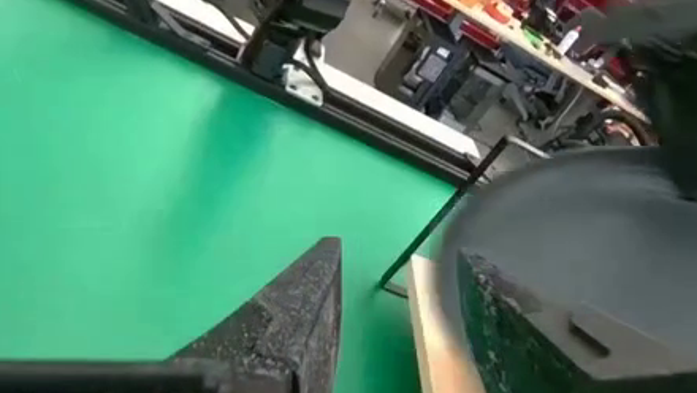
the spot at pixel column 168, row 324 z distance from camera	13 inches.
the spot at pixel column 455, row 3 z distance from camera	105 inches.
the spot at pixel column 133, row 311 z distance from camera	13 inches.
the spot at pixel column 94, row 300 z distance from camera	12 inches.
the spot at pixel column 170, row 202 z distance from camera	16 inches.
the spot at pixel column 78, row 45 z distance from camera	19 inches.
